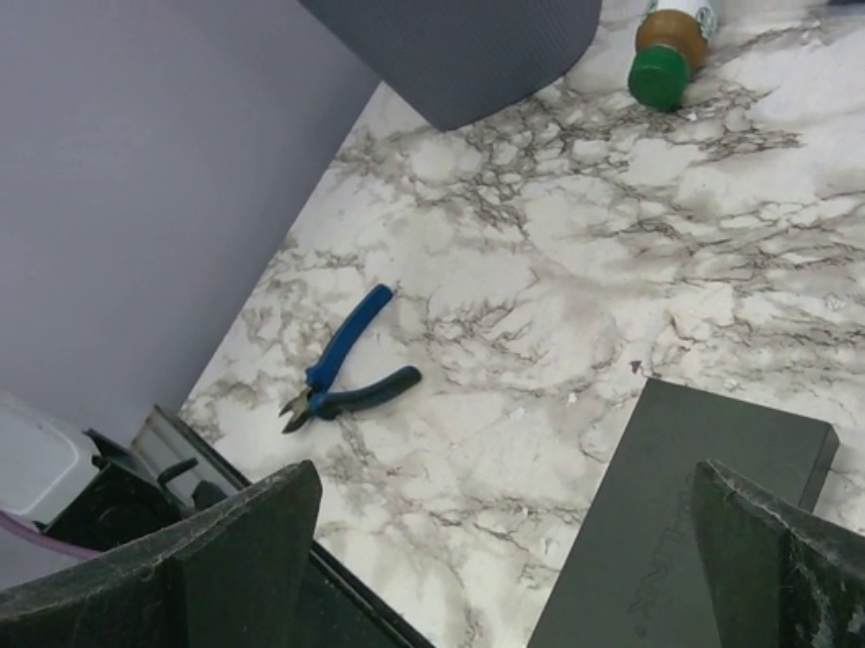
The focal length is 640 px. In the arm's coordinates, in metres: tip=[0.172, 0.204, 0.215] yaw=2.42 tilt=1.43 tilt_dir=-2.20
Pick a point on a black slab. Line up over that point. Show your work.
Black slab: pixel (627, 626)
Going straight down, the gripper lands at: (753, 623)
Error right in the picture ≈ -0.053 m
Error up in the picture ≈ 0.001 m
Picture right, in the arm's axes = (cos(yaw), sin(yaw)) = (cos(2.42), sin(2.42)) = (-0.751, 0.661)
Picture up, in the arm's axes = (-sin(yaw), cos(yaw)) = (-0.661, -0.751)
Move = error right · picture right + error up · picture up = -0.053 · (-0.751, 0.661) + 0.001 · (-0.661, -0.751) = (0.039, -0.036) m
Goal = tip + move = (0.172, 0.204) + (0.039, -0.036) = (0.211, 0.168) m
Length of the move = √(0.039² + (-0.036)²) = 0.053 m
Lined up before moving (within 0.02 m)? 0.053 ≥ 0.02, so no
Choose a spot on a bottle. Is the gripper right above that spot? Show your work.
Bottle: pixel (675, 33)
Going straight down, the gripper lands at: (753, 623)
Error right in the picture ≈ 0.034 m, ignoring height (the point only appears left of the landing spot because of the viewpoint)
Error up in the picture ≈ 0.373 m
Picture right, in the arm's axes = (cos(yaw), sin(yaw)) = (cos(2.42), sin(2.42)) = (-0.751, 0.661)
Picture up, in the arm's axes = (-sin(yaw), cos(yaw)) = (-0.661, -0.751)
Move = error right · picture right + error up · picture up = 0.034 · (-0.751, 0.661) + 0.373 · (-0.661, -0.751) = (-0.272, -0.258) m
Goal = tip + move = (0.172, 0.204) + (-0.272, -0.258) = (-0.100, -0.054) m
Length of the move = √((-0.272)² + (-0.258)²) = 0.375 m
Lined up (within 0.02 m)? 0.375 ≥ 0.02, so no
